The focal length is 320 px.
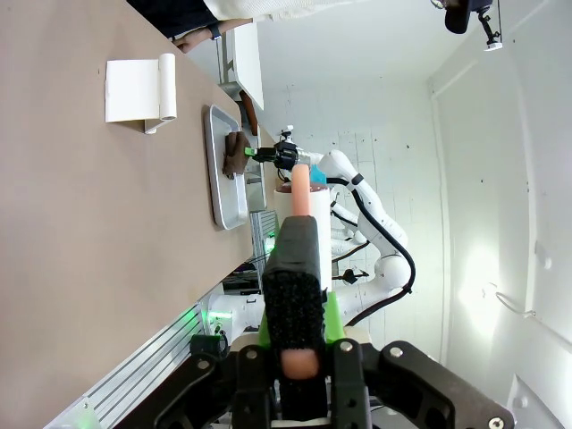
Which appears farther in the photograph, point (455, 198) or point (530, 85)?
point (455, 198)

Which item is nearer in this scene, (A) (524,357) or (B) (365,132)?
(A) (524,357)

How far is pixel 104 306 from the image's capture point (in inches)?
15.17

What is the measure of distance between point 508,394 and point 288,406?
3.116m

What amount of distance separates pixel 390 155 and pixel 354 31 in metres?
1.848

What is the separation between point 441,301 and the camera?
157.21 inches

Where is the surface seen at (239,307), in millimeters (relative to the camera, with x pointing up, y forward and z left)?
(-265, 1088, 182)

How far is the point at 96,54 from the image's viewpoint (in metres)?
0.364

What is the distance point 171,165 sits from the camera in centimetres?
62.7

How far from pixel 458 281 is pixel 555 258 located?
75.84 inches

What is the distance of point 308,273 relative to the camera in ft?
0.313

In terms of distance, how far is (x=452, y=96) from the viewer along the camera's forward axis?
3040mm

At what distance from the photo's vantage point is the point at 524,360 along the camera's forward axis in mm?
1979

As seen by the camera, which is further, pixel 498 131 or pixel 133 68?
pixel 498 131

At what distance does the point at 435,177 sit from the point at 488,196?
4.264 feet

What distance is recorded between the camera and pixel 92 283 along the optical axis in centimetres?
36.6

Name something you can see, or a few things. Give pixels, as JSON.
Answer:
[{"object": "peach-coloured rod", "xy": [302, 183]}]

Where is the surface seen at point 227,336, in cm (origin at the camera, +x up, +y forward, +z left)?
(-37.1, 108.7, 23.0)
